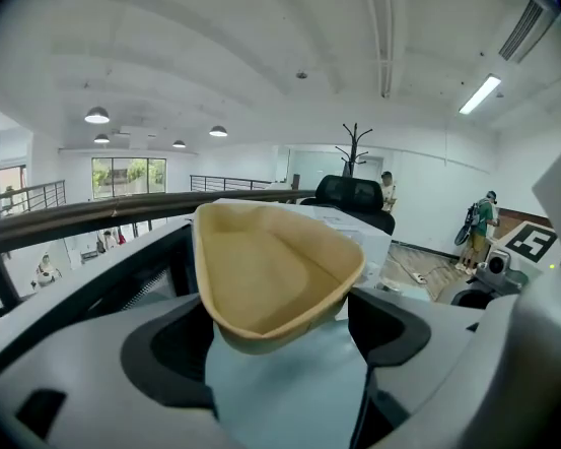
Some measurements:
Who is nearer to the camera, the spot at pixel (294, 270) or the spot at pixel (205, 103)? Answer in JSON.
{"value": "spot at pixel (294, 270)"}
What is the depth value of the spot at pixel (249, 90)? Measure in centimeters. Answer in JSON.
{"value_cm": 332}
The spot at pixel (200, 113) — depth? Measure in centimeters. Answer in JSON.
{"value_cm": 407}
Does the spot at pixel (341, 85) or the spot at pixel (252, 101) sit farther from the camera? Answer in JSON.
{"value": "spot at pixel (252, 101)"}
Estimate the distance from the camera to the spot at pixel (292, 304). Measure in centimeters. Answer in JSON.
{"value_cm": 11}
